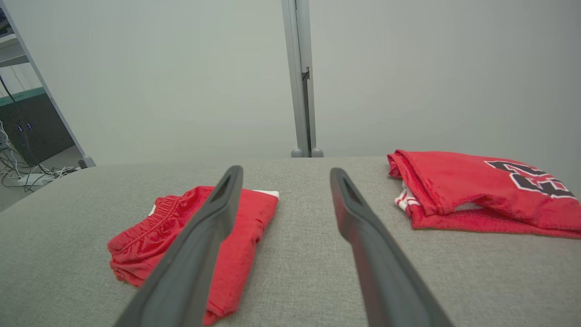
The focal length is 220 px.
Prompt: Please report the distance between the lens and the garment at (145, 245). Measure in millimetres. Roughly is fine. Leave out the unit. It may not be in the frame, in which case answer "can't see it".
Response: 220

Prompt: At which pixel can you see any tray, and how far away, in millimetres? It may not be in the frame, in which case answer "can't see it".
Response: can't see it

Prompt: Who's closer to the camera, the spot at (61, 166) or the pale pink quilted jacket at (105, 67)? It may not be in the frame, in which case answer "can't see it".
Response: can't see it

